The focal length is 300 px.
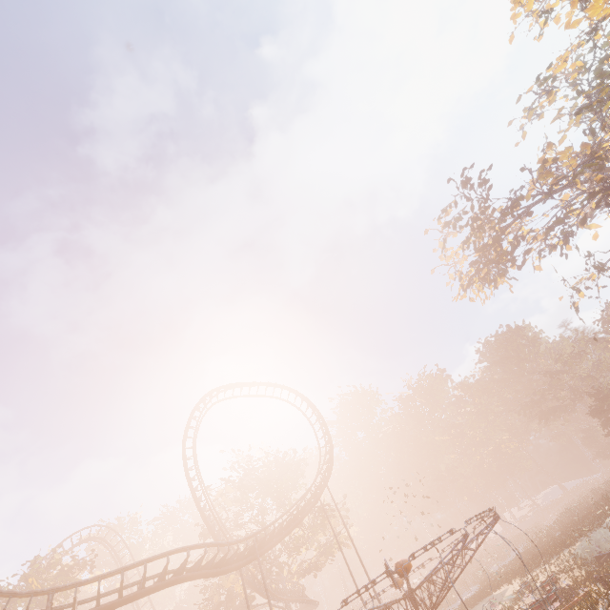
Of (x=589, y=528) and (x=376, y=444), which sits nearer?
(x=589, y=528)

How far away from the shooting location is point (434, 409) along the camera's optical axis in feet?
231

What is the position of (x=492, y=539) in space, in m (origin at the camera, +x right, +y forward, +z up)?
(44.10, 71.81, -55.32)

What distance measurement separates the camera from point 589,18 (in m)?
24.3

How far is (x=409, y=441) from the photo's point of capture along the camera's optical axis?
224 ft

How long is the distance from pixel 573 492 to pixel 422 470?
37.6 m

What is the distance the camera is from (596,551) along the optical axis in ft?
59.7

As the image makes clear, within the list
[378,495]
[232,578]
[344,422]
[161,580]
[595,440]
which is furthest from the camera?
[344,422]

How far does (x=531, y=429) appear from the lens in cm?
7406

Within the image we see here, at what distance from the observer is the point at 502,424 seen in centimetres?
6606

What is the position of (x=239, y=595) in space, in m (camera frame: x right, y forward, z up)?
(-5.81, 27.12, -25.81)

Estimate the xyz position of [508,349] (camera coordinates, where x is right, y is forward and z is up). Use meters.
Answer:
(39.22, 58.78, -8.54)

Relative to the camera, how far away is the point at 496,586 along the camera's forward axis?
24234 millimetres

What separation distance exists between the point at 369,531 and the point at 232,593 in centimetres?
4685

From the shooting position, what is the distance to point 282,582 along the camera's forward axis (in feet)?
97.8

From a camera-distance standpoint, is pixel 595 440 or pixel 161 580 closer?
pixel 161 580

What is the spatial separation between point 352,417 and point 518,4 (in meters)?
77.0

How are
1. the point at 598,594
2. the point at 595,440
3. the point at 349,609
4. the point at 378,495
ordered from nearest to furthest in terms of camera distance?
1. the point at 598,594
2. the point at 349,609
3. the point at 595,440
4. the point at 378,495

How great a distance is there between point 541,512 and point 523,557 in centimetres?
5491

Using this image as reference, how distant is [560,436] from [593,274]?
2353 inches

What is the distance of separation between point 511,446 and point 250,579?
75.7m

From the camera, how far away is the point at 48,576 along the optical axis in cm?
2661

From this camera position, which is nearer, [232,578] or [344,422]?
[232,578]
